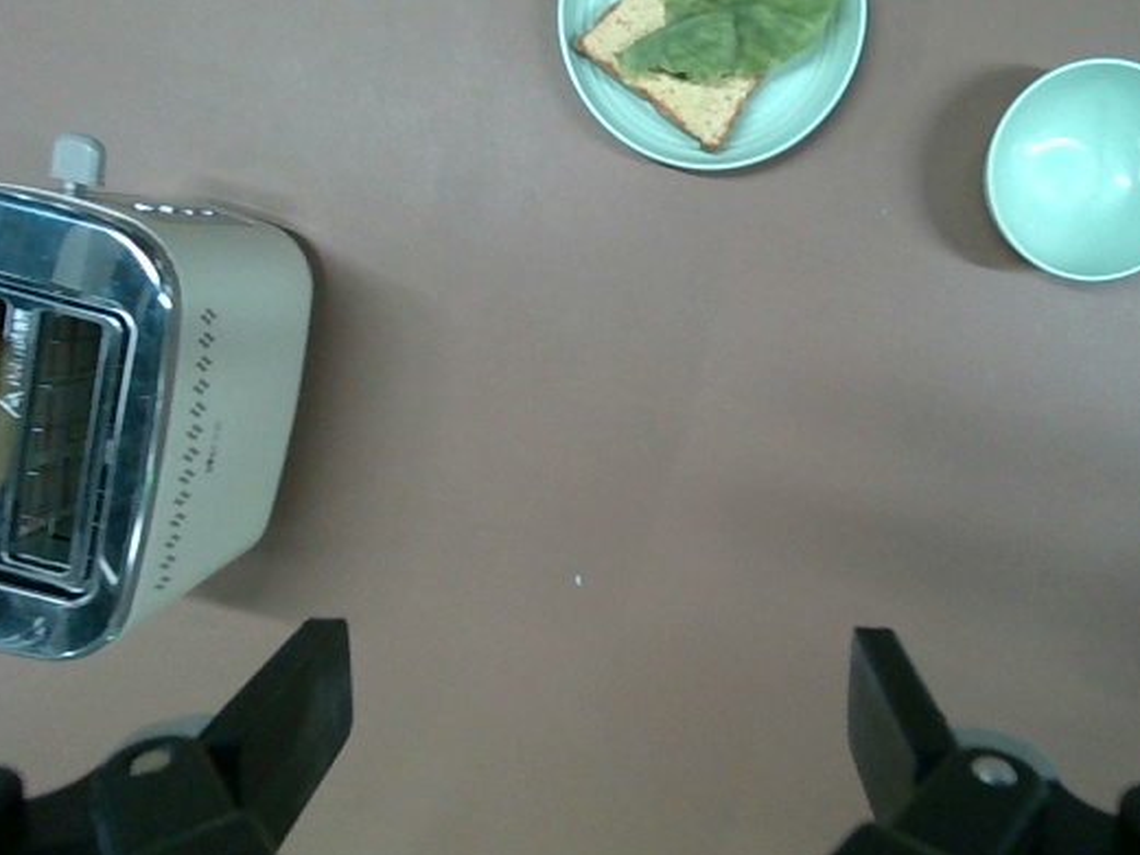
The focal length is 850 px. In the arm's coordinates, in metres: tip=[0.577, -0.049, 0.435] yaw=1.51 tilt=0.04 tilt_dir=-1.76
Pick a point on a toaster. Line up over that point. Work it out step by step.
Toaster: pixel (130, 331)
Where the gripper would land: (668, 389)
Offset right in the image ~ -0.269 m
Offset up in the image ~ 0.056 m
Image right, in the arm's axes = (cos(yaw), sin(yaw)) = (cos(1.51), sin(1.51)) = (0.061, 0.998)
Image up, in the arm's axes = (-sin(yaw), cos(yaw)) = (-0.998, 0.061)
Move = offset right * image right + offset up * image up = -0.269 * (0.061, 0.998) + 0.056 * (-0.998, 0.061) = (-0.072, -0.265) m
New position = tip + move = (0.577, -0.049) + (-0.072, -0.265) = (0.505, -0.314) m
Length of the move = sqrt((-0.072)**2 + (-0.265)**2) = 0.275 m
Already lined up (within 0.02 m)? 0.275 >= 0.02, so no
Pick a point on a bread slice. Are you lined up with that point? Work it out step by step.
Bread slice: pixel (703, 108)
Where the gripper would land: (668, 389)
Offset right in the image ~ 0.027 m
Offset up in the image ~ 0.188 m
Image right, in the arm's axes = (cos(yaw), sin(yaw)) = (cos(1.51), sin(1.51)) = (0.061, 0.998)
Image up, in the arm's axes = (-sin(yaw), cos(yaw)) = (-0.998, 0.061)
Move = offset right * image right + offset up * image up = 0.027 * (0.061, 0.998) + 0.188 * (-0.998, 0.061) = (-0.186, 0.038) m
New position = tip + move = (0.577, -0.049) + (-0.186, 0.038) = (0.391, -0.011) m
Length of the move = sqrt((-0.186)**2 + 0.038**2) = 0.190 m
Lined up (within 0.02 m)? 0.190 >= 0.02, so no
